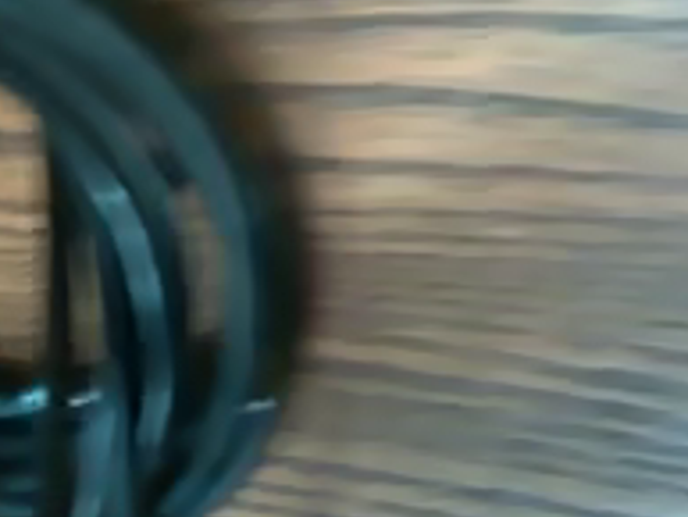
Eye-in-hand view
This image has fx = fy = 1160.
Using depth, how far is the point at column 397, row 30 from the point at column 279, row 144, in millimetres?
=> 24 millimetres
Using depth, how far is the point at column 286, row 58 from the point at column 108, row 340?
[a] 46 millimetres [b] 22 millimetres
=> a
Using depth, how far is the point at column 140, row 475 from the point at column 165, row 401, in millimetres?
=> 13 millimetres
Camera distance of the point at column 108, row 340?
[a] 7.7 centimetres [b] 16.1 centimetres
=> b
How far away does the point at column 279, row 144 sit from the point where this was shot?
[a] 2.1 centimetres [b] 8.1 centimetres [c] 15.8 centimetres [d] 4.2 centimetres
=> c
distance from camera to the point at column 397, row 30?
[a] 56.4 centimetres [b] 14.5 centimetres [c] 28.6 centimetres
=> b
